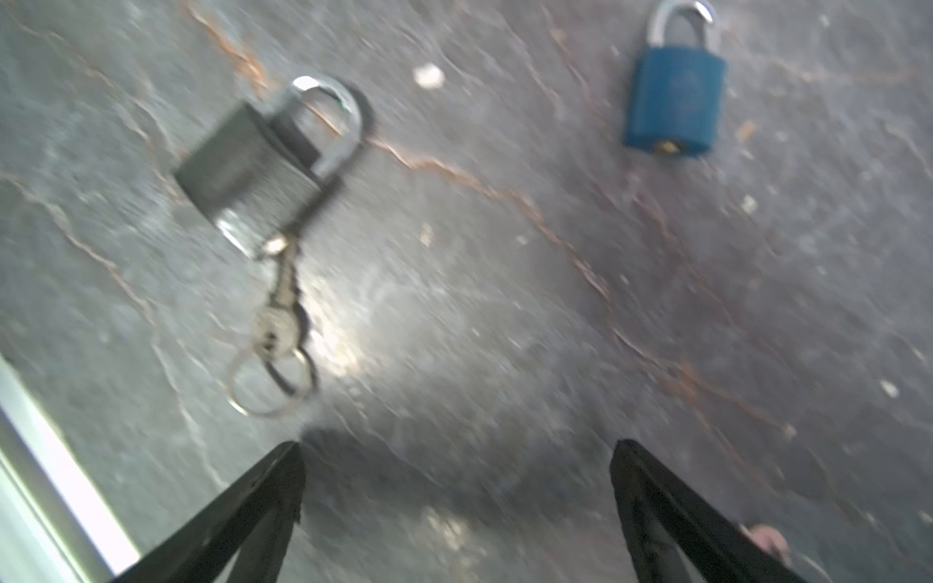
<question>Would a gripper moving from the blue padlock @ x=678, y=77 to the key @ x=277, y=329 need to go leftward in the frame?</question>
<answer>yes</answer>
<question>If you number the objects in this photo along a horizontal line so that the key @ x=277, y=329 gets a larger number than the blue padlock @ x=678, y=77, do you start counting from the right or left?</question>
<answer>right</answer>
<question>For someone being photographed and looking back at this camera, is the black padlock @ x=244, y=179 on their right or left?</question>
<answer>right</answer>
